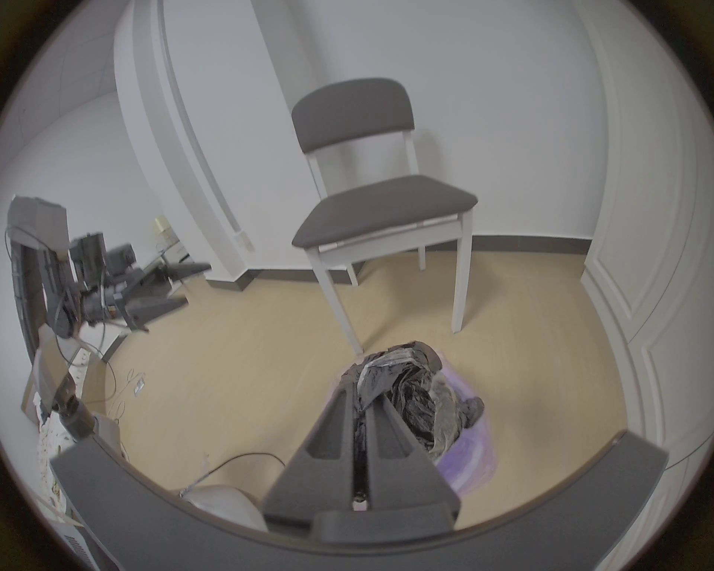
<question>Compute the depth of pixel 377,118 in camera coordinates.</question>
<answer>485 millimeters.</answer>
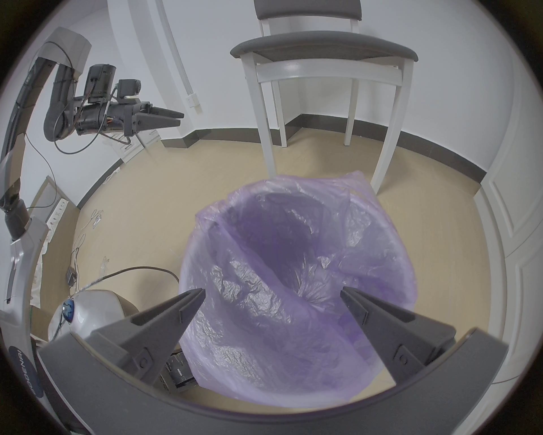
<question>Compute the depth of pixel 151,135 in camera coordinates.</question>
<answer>1604 millimeters.</answer>
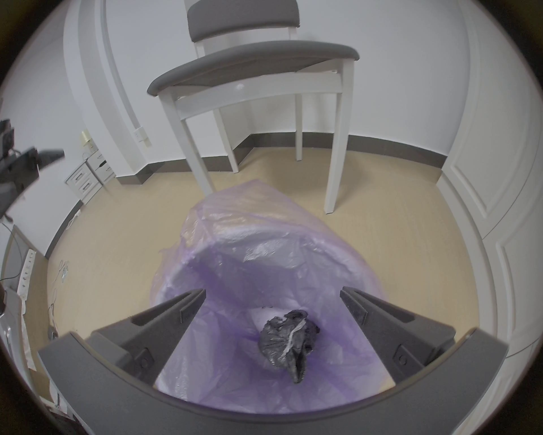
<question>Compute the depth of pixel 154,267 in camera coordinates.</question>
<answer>420 millimeters.</answer>
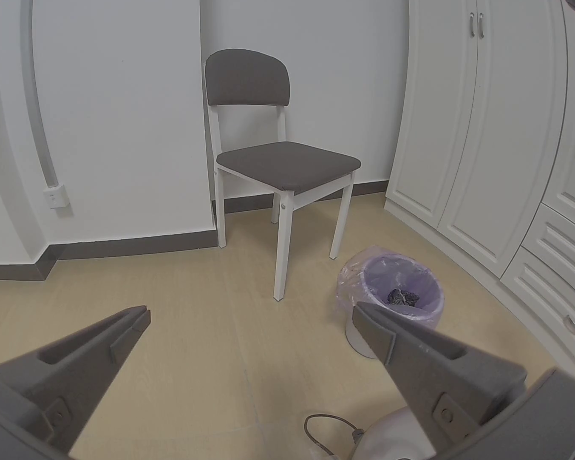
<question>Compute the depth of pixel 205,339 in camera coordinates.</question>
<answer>599 millimeters.</answer>
